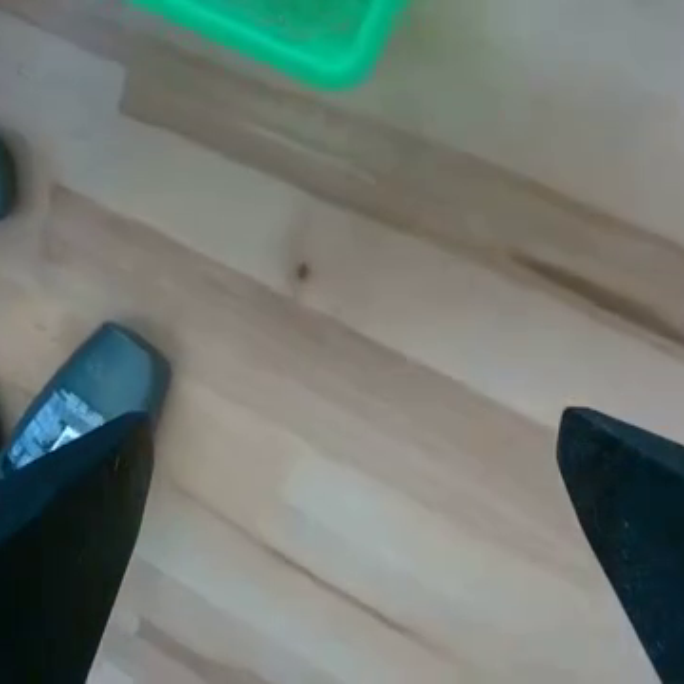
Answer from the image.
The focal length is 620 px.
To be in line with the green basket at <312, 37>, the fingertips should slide 1.1 cm to the left.
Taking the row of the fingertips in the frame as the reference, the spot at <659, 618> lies below it.
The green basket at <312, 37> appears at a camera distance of 12.1 cm.
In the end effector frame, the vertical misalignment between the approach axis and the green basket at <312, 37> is 6.9 cm up.
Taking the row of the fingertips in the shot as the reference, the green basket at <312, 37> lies above it.
